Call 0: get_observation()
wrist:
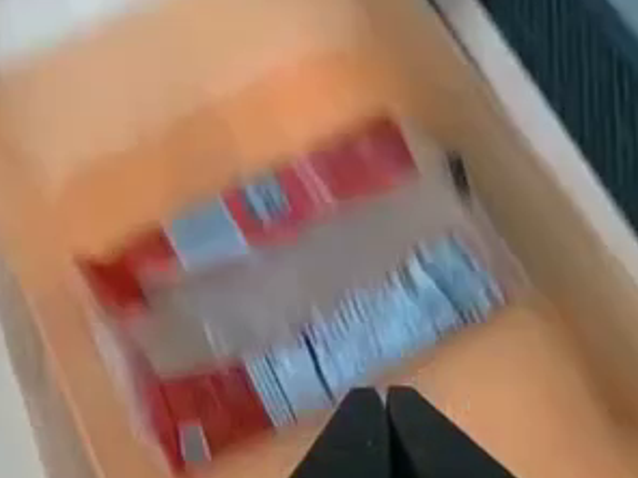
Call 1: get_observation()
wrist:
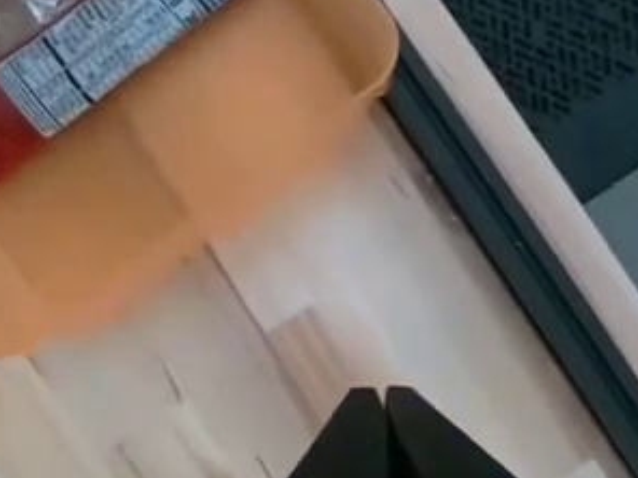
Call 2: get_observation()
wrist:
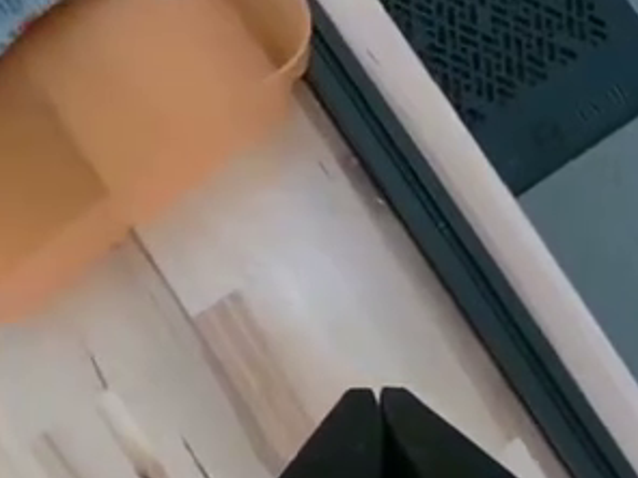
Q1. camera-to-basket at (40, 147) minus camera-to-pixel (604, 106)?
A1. -29.2 centimetres

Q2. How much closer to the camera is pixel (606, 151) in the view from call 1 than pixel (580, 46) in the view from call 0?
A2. 11.8 centimetres

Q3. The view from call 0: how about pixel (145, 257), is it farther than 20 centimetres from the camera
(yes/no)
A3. yes

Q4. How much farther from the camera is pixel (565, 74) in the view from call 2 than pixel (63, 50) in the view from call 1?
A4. 30.1 centimetres

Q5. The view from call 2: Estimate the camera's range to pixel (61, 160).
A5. 30.7 centimetres

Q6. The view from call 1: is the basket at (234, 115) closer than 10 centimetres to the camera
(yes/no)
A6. no

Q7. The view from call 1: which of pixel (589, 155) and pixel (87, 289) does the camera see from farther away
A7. pixel (589, 155)

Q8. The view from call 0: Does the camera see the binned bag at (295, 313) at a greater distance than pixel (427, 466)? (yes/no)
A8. yes

